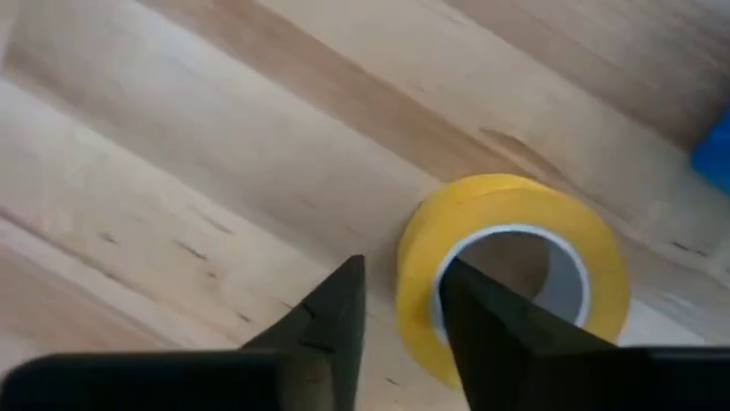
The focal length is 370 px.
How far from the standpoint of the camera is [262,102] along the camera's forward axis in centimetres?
11.4

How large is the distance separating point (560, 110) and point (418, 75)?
4.3cm

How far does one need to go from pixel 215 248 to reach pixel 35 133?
0.230 ft

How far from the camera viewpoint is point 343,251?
12.3cm

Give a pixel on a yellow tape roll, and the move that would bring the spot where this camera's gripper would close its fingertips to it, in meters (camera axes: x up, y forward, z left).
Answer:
[514, 274], offset (-0.004, 0.011, -0.036)

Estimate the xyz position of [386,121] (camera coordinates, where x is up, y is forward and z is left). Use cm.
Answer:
(2.6, 11.3, -0.4)

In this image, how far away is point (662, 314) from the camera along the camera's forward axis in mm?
120

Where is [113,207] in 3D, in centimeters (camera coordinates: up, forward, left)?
(0.0, 12.6, 8.9)

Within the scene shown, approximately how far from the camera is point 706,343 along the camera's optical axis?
0.396 ft

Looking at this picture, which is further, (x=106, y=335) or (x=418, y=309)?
(x=106, y=335)

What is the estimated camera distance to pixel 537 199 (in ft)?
0.299

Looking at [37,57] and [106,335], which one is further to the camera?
[106,335]

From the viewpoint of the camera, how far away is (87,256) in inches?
5.13

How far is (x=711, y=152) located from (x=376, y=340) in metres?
0.115

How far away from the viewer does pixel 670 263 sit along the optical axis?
0.116 metres

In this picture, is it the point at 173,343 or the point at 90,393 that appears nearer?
the point at 90,393

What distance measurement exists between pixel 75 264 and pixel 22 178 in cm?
3.4

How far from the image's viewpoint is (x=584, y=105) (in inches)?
4.23
